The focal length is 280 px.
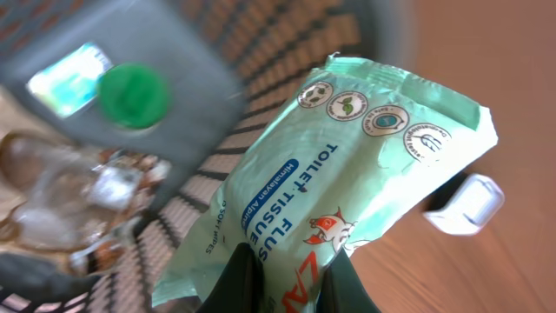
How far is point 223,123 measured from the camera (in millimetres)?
411

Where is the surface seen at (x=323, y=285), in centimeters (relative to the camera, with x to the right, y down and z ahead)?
(1.1, 3.1, 6.7)

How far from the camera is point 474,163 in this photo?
24.77 inches

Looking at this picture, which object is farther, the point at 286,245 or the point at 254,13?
the point at 254,13

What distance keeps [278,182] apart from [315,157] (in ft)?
0.05

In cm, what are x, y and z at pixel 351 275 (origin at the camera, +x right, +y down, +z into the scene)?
(1.7, 2.8, 6.6)

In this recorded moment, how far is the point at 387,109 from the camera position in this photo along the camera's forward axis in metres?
0.09

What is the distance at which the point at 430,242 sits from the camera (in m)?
0.62

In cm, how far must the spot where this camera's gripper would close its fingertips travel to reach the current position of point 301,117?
4.9

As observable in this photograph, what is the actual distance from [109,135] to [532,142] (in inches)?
27.34

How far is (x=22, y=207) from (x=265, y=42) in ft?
1.01

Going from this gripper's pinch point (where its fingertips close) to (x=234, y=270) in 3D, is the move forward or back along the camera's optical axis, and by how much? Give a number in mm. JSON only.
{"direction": "back", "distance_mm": 27}

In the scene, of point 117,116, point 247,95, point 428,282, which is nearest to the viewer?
point 117,116

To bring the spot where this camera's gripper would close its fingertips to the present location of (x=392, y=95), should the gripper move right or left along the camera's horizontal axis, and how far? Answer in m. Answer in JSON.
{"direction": "right", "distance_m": 0.038}

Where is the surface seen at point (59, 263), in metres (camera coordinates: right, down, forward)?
(-0.235, 0.114, 0.298)

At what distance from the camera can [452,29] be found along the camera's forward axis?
0.49m

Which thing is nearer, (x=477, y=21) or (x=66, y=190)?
(x=66, y=190)

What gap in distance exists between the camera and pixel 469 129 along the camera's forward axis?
82mm

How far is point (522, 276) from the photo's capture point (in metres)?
0.76

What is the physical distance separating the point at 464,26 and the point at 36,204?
65.1 cm

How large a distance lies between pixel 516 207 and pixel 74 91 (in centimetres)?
84.7

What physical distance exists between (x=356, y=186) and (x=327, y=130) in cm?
2.3

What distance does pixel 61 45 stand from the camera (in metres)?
0.33

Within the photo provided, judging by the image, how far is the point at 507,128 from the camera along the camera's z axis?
1.728 ft

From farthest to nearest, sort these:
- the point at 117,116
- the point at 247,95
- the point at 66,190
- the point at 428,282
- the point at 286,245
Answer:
the point at 428,282 → the point at 247,95 → the point at 66,190 → the point at 117,116 → the point at 286,245

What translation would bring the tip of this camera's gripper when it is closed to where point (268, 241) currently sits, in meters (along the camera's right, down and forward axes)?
(-0.002, -0.010, -0.015)
